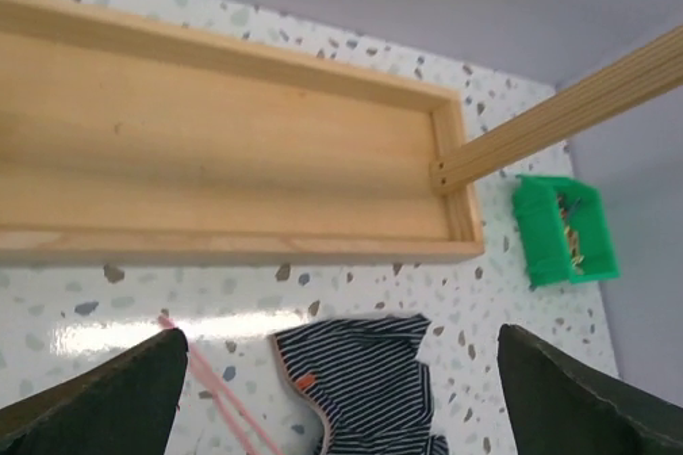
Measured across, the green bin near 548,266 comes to 5.4 inches.
